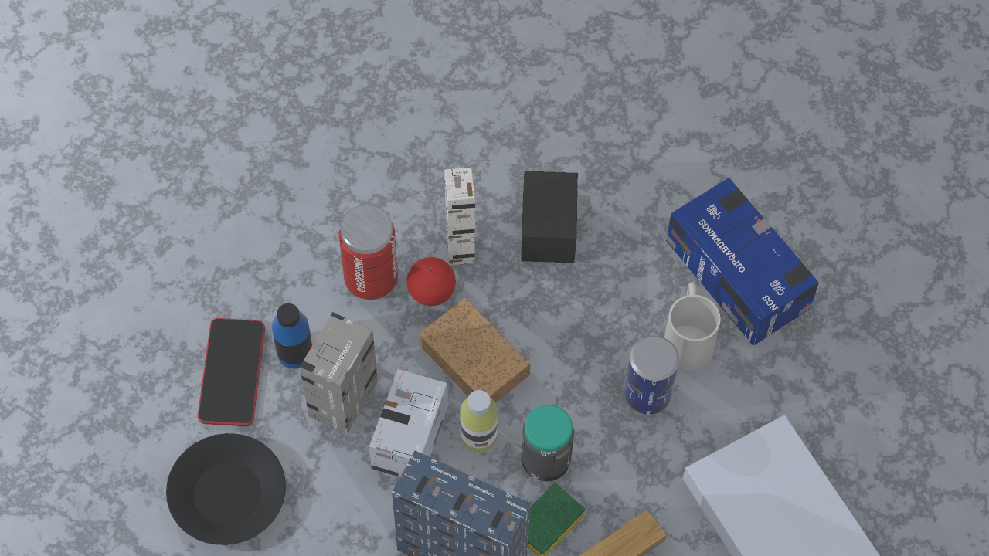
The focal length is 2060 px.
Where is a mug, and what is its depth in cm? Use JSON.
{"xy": [693, 328], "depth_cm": 289.1}
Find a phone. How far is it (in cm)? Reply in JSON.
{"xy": [231, 372], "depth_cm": 284.9}
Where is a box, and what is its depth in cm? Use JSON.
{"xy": [460, 215], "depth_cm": 280.9}
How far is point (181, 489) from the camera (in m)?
2.765
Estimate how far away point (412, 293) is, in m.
2.875
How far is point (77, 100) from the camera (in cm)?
305.7
